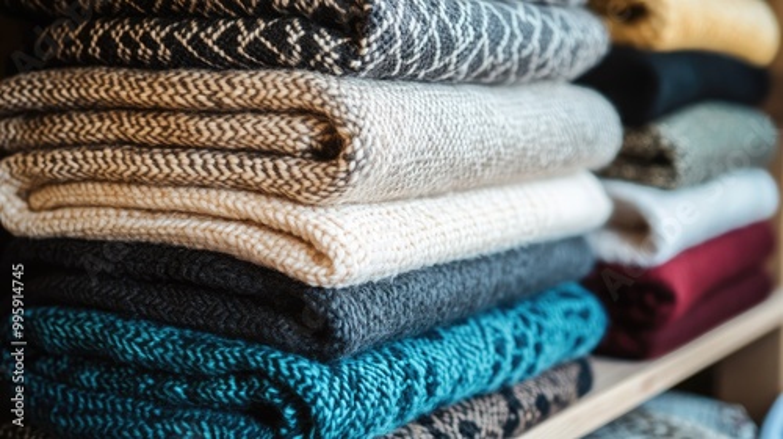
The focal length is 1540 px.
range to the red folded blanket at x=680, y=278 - 1518 millimetres
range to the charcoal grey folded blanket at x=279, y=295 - 1146 millimetres
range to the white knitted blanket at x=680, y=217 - 1522 millimetres
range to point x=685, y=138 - 1542 millimetres
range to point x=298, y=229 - 1123 millimetres
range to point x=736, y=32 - 1639 millimetres
